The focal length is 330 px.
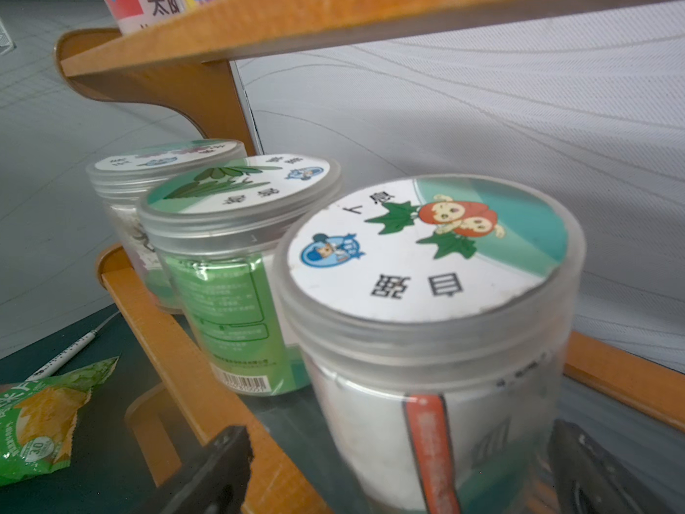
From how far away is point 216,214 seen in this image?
0.13 metres

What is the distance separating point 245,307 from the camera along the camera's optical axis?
13.6 centimetres

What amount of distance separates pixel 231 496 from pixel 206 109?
27.7cm

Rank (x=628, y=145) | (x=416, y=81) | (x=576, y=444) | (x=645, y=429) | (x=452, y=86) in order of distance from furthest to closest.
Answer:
(x=416, y=81)
(x=452, y=86)
(x=628, y=145)
(x=645, y=429)
(x=576, y=444)

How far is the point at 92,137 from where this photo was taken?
552mm

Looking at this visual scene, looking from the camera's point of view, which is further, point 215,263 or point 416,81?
point 416,81

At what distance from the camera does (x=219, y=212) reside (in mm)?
127

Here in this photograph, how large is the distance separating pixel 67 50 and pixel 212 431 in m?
0.25

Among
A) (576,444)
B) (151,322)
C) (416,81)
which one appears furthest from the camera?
(416,81)

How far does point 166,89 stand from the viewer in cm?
27.3

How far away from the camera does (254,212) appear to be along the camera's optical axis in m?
0.13

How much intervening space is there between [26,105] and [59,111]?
0.03m

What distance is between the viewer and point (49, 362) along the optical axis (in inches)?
18.82

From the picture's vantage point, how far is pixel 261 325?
0.458 ft

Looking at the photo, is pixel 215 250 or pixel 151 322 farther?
pixel 151 322

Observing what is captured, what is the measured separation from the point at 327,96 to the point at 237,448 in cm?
52.1

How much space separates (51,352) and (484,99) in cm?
64.2

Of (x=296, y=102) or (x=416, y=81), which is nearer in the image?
(x=416, y=81)

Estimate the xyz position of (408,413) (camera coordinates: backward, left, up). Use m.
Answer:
(-0.072, -0.015, -0.033)

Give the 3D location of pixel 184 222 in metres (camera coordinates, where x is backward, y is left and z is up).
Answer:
(-0.128, 0.055, 0.011)

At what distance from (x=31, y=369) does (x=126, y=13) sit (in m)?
0.47

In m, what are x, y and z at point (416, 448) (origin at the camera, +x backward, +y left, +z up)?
(-0.077, -0.018, -0.043)

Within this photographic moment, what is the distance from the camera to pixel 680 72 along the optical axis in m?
0.22
